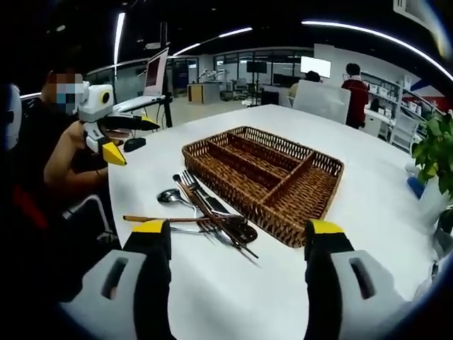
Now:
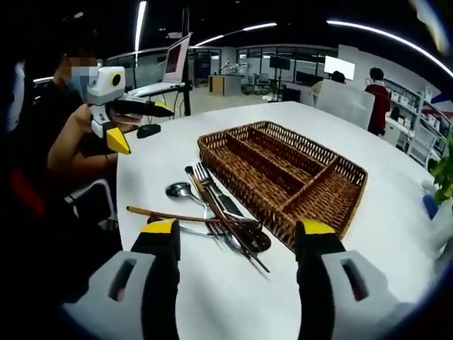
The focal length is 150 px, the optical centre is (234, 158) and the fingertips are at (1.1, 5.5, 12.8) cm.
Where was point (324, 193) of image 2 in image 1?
[303, 186]
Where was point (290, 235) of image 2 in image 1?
[273, 225]
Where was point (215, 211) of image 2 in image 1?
[204, 211]
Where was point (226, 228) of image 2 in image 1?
[215, 224]
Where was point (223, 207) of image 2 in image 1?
[210, 207]
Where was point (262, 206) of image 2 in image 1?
[244, 202]
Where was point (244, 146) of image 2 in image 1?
[225, 152]
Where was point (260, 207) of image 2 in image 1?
[243, 203]
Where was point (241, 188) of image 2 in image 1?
[224, 189]
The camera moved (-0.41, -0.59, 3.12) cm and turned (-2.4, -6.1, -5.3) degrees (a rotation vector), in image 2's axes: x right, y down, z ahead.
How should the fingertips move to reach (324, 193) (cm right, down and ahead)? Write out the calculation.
Same point in image 1: (303, 186)
Lens distortion: too large to triangulate
Estimated depth ≈ 26.6 cm
Right of the camera ≈ 18.7 cm
Down from the camera ≈ 7.1 cm
From the fingertips = (right, down, depth) − fingertips = (18.7, 7.1, 26.6) − (1.1, 5.5, 12.8) = (17.6, 1.6, 13.8) cm
Between the fingers? no
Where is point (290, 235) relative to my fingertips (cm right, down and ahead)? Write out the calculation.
Same point in image 1: (273, 225)
Lens distortion: too large to triangulate
Estimated depth ≈ 17.3 cm
Right of the camera ≈ 7.6 cm
Down from the camera ≈ 10.3 cm
From the fingertips = (right, down, depth) − fingertips = (7.6, 10.3, 17.3) − (1.1, 5.5, 12.8) = (6.5, 4.8, 4.5) cm
Between the fingers? no
